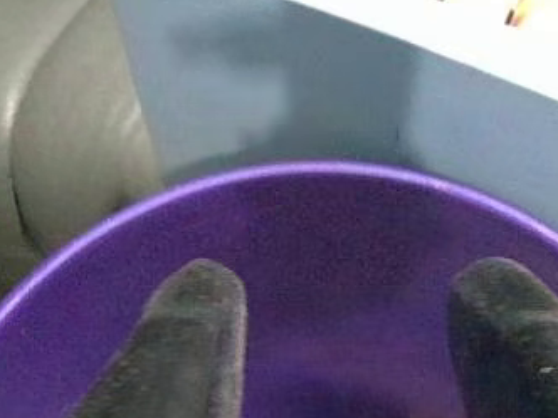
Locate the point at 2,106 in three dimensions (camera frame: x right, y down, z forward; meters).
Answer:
(-0.220, -0.081, 0.554)

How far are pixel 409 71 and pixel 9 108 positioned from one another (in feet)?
1.28

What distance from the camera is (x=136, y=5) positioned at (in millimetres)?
327

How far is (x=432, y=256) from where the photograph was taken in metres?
0.29

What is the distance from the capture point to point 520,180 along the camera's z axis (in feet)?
0.89

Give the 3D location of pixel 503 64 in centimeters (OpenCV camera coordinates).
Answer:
(8.2, -5.3, 25.0)

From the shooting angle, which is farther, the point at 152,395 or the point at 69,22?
the point at 69,22

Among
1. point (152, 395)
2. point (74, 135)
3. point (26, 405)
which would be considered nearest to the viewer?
point (152, 395)

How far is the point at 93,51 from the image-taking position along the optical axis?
56.9cm

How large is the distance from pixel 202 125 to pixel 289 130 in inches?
2.21

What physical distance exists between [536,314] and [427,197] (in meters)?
0.20

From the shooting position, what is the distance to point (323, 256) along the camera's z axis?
310 mm

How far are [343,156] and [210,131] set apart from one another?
0.258 feet

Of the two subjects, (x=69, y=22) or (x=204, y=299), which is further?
(x=69, y=22)

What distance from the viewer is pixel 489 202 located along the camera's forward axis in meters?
0.27

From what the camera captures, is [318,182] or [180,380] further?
[318,182]

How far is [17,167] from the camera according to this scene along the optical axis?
21.61 inches

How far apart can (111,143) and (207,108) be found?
0.20m

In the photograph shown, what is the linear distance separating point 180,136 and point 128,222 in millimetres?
114

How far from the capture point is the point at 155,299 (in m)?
0.09

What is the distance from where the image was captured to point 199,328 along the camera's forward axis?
0.08m

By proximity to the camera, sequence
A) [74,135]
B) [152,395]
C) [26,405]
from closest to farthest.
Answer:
1. [152,395]
2. [26,405]
3. [74,135]

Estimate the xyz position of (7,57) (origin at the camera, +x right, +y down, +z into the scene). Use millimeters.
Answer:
(-223, -123, 574)
